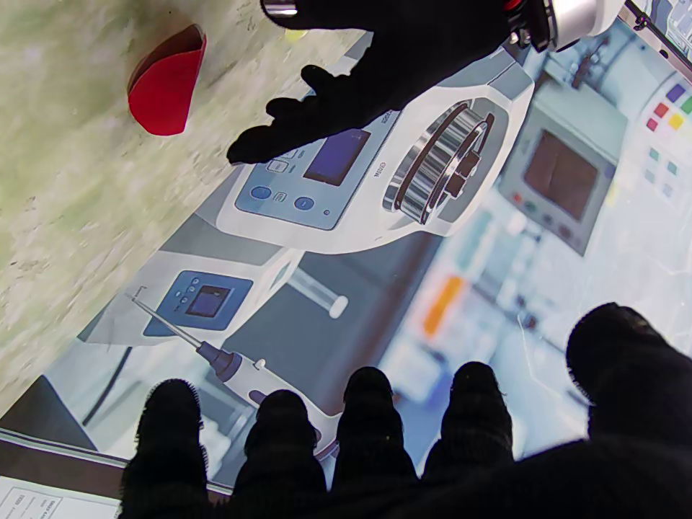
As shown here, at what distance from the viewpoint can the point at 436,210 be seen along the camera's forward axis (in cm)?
71.1

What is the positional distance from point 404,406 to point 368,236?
27.6 cm

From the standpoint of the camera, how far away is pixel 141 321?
1.809 feet

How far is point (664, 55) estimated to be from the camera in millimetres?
981

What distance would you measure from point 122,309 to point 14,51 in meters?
0.45

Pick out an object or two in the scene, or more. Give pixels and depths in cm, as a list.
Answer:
- curled red filter paper (165, 83): 26.6 cm

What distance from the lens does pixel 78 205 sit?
285 millimetres

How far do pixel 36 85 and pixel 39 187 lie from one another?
0.07 metres

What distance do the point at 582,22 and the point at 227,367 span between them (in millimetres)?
539

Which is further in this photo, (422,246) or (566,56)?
(566,56)

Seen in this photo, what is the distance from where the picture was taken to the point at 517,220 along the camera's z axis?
760 millimetres

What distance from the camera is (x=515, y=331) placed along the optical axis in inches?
27.00

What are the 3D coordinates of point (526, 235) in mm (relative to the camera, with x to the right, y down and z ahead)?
(354, -47, 756)

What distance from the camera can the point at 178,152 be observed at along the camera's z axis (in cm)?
37.3

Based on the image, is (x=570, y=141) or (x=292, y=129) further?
(x=570, y=141)

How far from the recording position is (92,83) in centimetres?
21.6

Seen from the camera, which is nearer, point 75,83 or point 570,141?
point 75,83

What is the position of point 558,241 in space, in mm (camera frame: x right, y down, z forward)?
(428, -36, 775)
